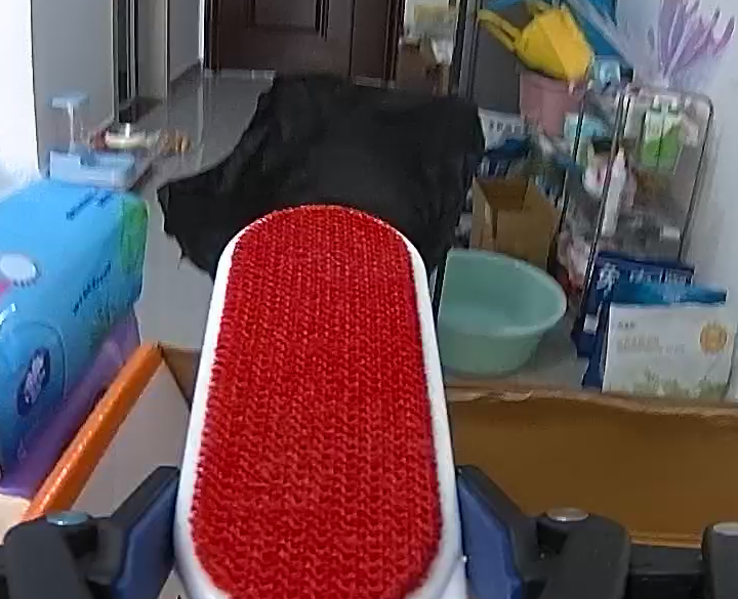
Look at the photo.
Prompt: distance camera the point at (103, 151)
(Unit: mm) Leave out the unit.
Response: 2664

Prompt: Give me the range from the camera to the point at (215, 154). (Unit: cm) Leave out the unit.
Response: 305.6

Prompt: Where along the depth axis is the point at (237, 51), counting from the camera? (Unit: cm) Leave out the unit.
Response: 442.3

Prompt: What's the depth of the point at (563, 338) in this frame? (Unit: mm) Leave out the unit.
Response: 1868

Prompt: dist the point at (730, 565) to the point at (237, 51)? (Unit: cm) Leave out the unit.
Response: 467.6

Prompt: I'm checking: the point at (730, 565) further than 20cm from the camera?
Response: no

